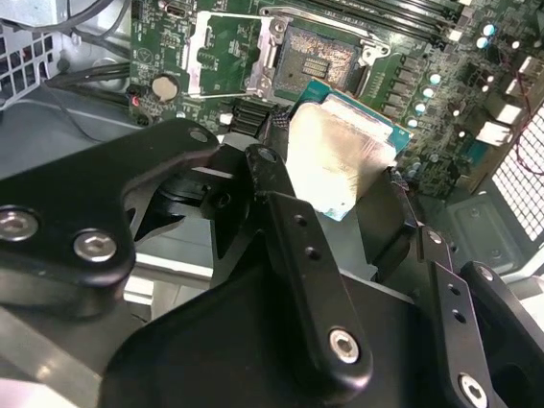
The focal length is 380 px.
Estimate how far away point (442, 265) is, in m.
0.10
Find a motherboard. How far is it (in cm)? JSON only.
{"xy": [418, 33], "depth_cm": 28.2}
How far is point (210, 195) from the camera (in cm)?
10.7
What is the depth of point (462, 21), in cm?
26.5
